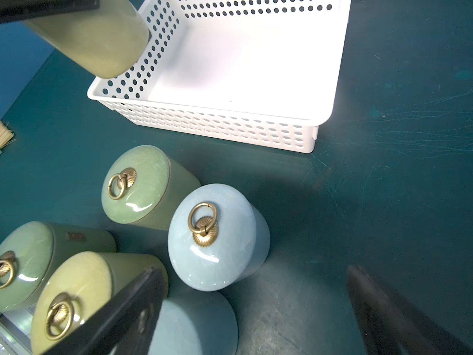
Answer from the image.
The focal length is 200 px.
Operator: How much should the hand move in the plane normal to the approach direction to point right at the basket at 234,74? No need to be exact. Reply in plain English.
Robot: 32 mm left and 70 mm up should do it.
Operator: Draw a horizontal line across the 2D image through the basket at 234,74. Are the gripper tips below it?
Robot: Yes.
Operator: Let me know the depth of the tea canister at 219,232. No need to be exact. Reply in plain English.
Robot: The tea canister at 219,232 sits about 163 mm away.
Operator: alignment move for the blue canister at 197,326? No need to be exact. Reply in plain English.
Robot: Go 42 mm left and 80 mm down.
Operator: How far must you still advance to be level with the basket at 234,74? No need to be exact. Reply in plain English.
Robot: It's 317 mm.
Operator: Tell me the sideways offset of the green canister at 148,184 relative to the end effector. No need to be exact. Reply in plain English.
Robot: Looks like 107 mm left.
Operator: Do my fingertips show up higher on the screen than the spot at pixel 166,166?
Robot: No.
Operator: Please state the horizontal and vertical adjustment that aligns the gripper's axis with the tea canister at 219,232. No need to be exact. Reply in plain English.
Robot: The alignment correction needed for the tea canister at 219,232 in gripper coordinates is 27 mm left and 28 mm down.
